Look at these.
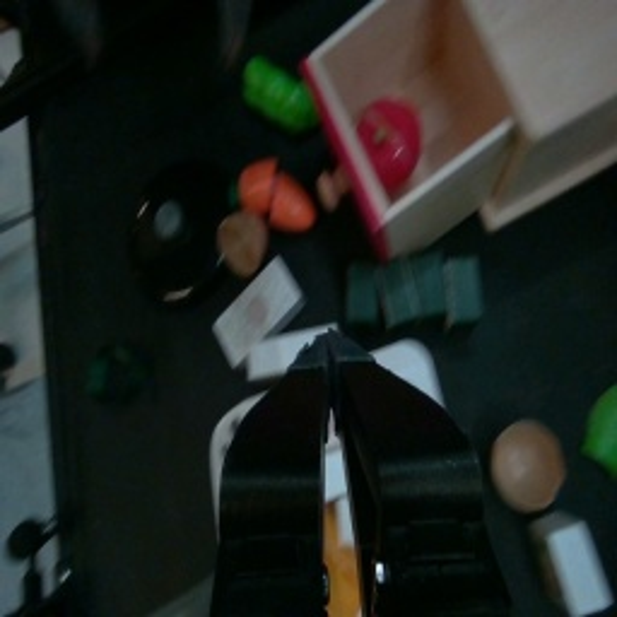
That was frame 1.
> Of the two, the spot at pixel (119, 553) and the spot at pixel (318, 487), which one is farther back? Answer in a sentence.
Of the spot at pixel (119, 553) and the spot at pixel (318, 487), the one with the larger depth is the spot at pixel (119, 553).
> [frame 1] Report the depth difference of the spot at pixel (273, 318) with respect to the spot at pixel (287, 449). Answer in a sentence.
The spot at pixel (273, 318) is more remote from the camera than the spot at pixel (287, 449) by 10.1 inches.
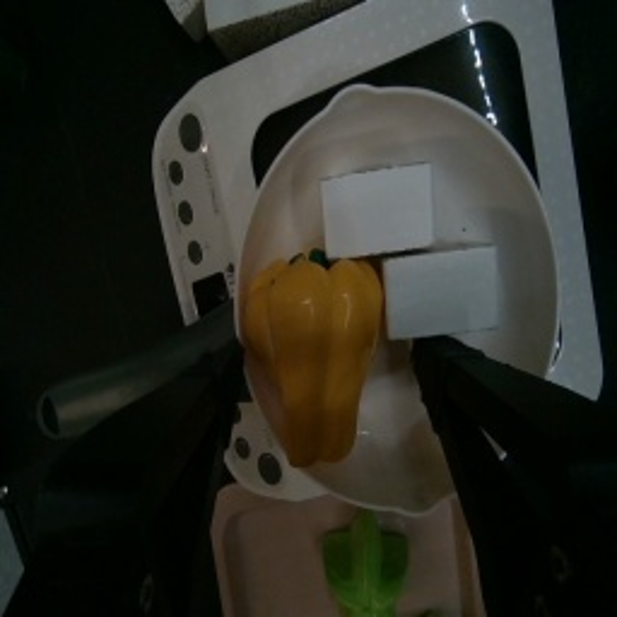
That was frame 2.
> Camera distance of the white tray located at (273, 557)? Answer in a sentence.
The estimated depth of the white tray located at (273, 557) from the camera is 8.8 inches.
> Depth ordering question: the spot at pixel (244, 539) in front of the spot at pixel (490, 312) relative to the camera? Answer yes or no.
no
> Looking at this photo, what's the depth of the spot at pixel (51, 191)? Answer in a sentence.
The distance between the lens and the spot at pixel (51, 191) is 8.4 inches.
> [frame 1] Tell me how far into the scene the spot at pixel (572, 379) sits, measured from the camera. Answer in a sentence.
The z-distance from the camera to the spot at pixel (572, 379) is 11.3 inches.
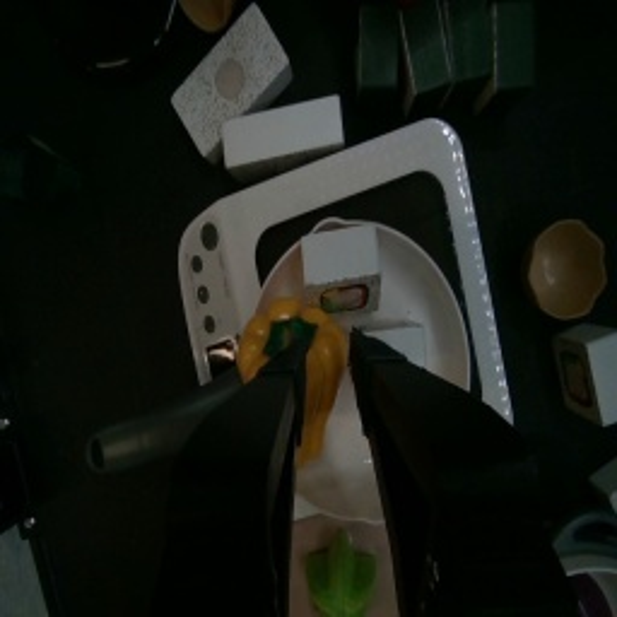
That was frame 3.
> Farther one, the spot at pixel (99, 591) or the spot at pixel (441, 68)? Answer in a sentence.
In this photo, of the spot at pixel (99, 591) and the spot at pixel (441, 68), the more distant one is the spot at pixel (99, 591).
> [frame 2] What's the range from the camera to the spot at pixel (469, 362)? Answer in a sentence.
Seen from the camera, the spot at pixel (469, 362) lies at a depth of 4.4 inches.
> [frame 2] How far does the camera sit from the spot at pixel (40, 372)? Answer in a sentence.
The range from the camera to the spot at pixel (40, 372) is 8.9 inches.
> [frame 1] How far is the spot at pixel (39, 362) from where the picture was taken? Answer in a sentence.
Looking through the camera, the spot at pixel (39, 362) is about 15.4 inches away.
